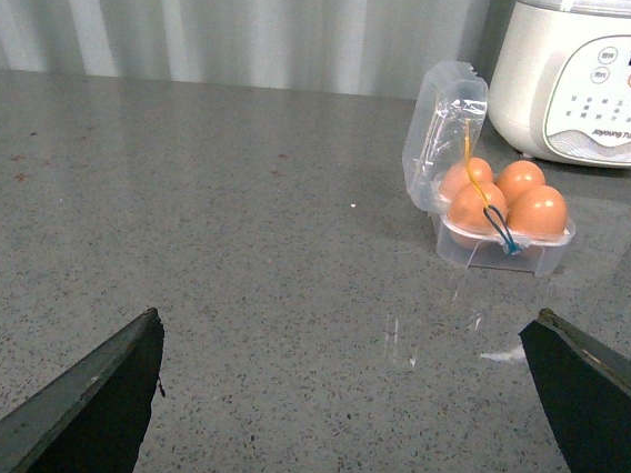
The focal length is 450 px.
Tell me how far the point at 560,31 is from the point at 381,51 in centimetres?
31.1

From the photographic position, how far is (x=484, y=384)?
25.6 centimetres

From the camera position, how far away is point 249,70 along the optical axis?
749 mm

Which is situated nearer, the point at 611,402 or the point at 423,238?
the point at 611,402

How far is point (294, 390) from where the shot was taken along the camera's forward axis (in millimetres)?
244

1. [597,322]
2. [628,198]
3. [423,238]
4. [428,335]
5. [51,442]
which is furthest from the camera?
[628,198]

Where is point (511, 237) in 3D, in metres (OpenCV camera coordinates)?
(0.141, 0.000, 0.323)

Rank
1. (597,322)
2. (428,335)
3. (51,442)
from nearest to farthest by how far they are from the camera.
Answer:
(51,442), (428,335), (597,322)

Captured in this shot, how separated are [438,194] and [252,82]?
1.691ft

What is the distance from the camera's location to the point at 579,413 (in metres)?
0.085

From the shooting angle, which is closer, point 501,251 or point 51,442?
point 51,442

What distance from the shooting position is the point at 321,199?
0.429 meters

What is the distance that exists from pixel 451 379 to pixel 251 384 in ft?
0.376

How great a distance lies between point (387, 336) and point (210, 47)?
631mm

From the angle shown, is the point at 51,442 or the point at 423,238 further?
the point at 423,238

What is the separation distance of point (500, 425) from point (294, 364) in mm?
114

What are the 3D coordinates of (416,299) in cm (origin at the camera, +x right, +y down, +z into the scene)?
(7.0, 4.4, 31.4)

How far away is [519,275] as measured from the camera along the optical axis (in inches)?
13.59

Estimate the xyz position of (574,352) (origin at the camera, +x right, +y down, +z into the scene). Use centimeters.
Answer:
(4.9, 2.2, 8.5)

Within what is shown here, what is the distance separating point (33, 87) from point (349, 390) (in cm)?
72.2

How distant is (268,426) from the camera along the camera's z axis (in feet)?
0.736

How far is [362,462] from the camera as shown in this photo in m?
0.213

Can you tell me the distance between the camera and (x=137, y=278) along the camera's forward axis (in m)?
0.312
